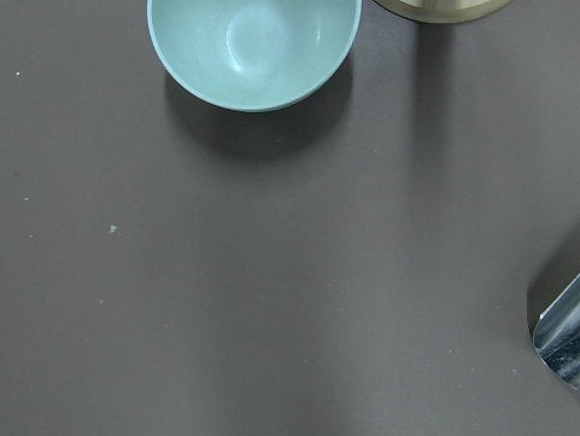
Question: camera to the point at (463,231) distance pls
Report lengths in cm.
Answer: 37.9

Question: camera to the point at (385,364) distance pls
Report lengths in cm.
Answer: 38.0

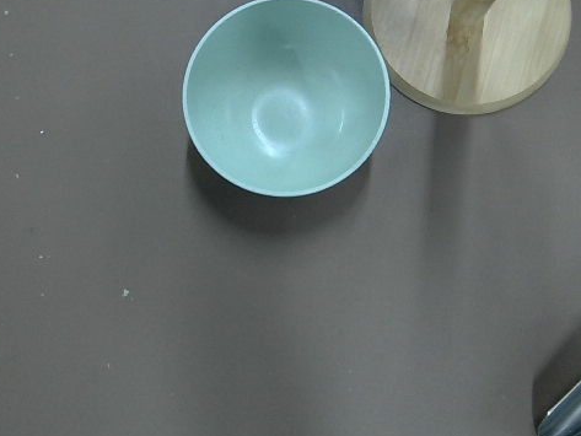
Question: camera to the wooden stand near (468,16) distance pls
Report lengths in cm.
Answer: 39.3

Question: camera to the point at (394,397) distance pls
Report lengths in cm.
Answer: 40.2

